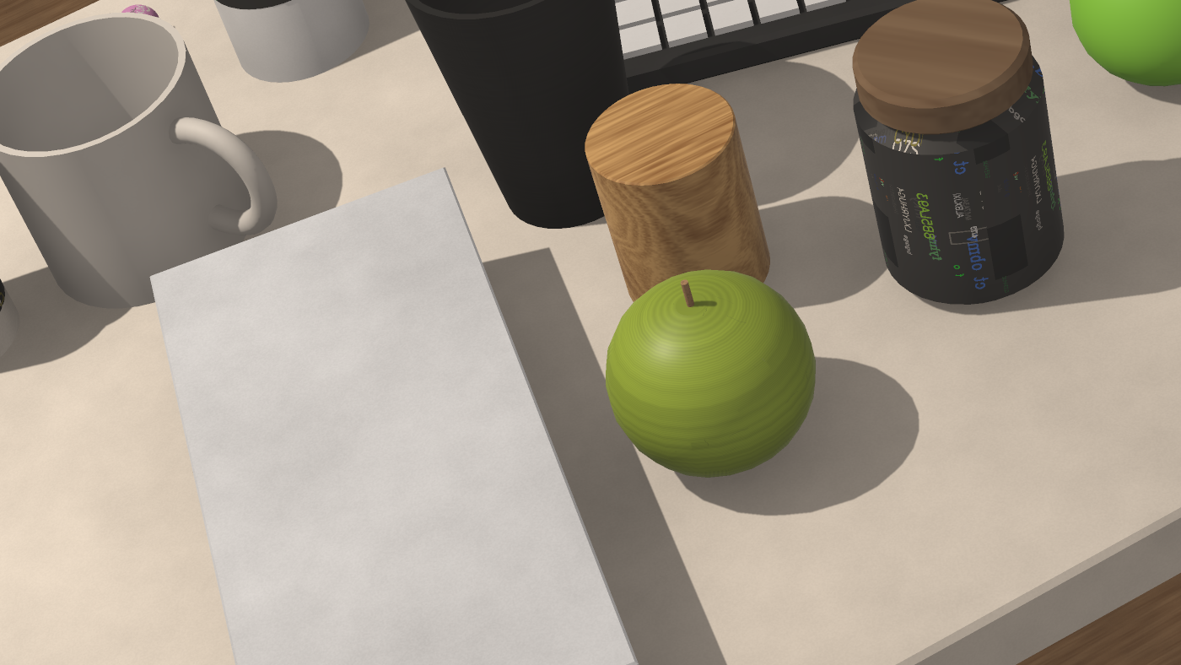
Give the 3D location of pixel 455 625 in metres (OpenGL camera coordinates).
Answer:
(-0.041, -0.089, -0.747)

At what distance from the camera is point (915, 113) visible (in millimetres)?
802

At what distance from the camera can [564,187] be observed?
3.043 feet

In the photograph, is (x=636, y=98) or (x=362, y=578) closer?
(x=362, y=578)

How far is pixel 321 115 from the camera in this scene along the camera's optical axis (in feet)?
3.392

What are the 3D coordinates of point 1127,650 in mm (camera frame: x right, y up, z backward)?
(345, -204, -1574)

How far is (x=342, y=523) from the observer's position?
0.789 meters

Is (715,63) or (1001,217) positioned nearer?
(1001,217)

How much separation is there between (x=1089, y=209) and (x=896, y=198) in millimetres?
91

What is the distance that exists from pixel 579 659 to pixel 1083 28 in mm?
331

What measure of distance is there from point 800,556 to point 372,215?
8.35 inches

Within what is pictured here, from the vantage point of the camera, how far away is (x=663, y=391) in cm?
79.3

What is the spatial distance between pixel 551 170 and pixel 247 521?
0.647ft

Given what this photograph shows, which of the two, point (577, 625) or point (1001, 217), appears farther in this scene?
point (1001, 217)

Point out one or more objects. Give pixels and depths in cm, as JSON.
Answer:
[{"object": "jar", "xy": [957, 149], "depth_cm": 80.8}, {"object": "mug", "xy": [130, 173], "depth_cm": 93.0}]

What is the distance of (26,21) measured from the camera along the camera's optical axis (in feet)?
7.915

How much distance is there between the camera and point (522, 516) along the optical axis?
0.773 m

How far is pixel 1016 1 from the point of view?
979 millimetres
